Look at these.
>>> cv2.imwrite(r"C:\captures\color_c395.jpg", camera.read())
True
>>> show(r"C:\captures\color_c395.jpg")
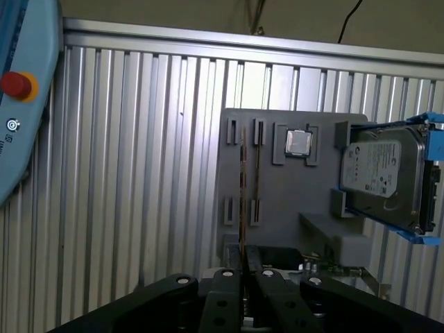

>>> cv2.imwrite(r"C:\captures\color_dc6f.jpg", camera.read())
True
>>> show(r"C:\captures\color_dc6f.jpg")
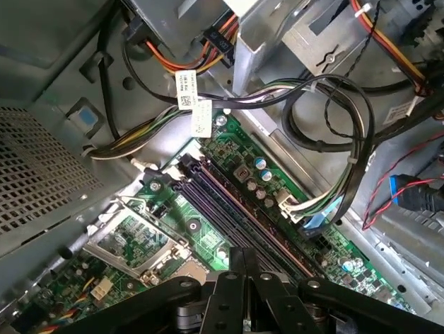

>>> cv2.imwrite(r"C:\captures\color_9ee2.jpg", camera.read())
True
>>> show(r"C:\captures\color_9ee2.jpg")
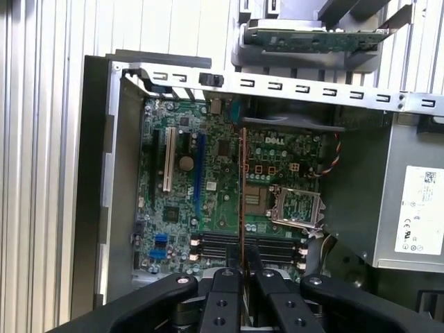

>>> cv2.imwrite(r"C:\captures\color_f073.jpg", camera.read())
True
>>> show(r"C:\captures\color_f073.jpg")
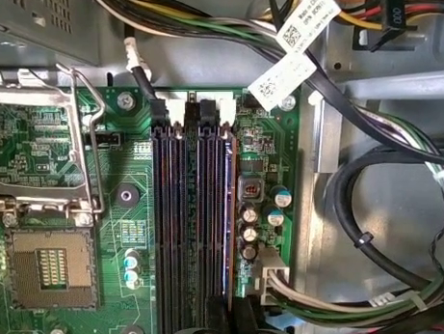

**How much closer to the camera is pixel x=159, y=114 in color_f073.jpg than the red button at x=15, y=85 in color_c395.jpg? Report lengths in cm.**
16.5

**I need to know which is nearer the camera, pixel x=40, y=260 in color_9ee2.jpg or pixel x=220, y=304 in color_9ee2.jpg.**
pixel x=220, y=304 in color_9ee2.jpg

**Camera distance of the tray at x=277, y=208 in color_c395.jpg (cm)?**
39.0

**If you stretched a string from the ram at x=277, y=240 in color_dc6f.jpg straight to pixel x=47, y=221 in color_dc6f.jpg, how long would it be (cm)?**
14.5

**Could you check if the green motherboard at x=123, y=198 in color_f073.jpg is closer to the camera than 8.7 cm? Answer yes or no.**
No.

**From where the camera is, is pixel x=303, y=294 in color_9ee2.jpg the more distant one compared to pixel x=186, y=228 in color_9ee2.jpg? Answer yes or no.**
No.

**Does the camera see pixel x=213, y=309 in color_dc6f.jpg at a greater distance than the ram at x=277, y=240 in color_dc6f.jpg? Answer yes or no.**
No.

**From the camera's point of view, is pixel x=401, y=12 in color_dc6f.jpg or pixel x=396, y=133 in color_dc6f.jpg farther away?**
pixel x=401, y=12 in color_dc6f.jpg

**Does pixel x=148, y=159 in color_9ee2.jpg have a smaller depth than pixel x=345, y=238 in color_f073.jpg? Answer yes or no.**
No.

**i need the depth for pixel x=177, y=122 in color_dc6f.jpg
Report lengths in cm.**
21.8

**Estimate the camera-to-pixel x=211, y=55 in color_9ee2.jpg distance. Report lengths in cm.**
37.8

